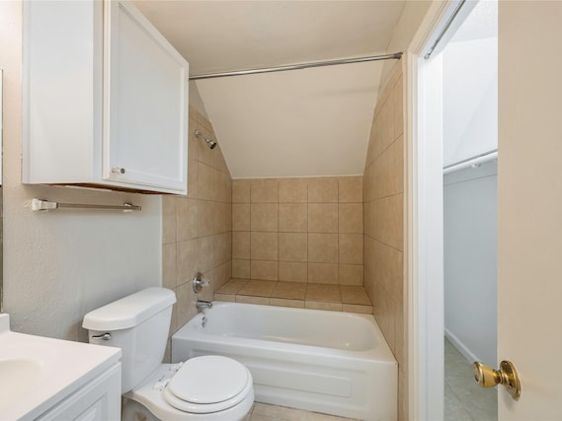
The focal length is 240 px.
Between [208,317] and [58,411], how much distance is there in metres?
1.59

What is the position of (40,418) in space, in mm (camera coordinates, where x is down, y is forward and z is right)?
(452, 500, -522)

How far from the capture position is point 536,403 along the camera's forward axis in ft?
1.42

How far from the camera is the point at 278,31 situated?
145 centimetres

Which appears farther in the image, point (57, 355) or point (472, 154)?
point (472, 154)

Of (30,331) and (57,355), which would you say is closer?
(57,355)

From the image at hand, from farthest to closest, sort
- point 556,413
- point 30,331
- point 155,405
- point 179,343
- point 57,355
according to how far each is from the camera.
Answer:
point 179,343 → point 155,405 → point 30,331 → point 57,355 → point 556,413

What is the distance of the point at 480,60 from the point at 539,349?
1.80m

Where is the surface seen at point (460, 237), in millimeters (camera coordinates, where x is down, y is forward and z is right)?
(238, 2249, 1580)

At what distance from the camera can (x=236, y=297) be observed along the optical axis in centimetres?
225

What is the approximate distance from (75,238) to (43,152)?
1.20ft

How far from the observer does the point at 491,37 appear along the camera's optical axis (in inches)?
57.2

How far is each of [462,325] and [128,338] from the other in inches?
103

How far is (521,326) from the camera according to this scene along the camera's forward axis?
481 mm

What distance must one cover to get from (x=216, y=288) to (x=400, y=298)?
1648 millimetres

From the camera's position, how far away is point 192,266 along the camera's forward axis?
6.20 feet

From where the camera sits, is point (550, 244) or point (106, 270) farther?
point (106, 270)

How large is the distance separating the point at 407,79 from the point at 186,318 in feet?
6.80

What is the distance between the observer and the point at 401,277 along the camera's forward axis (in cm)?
131

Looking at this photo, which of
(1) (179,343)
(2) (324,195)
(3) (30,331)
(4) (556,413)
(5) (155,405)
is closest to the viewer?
(4) (556,413)

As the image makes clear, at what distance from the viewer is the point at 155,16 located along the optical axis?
131 centimetres

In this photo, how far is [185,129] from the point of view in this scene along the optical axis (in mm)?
1287

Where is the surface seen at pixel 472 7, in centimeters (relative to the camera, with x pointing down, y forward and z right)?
(-72, 90, 67)
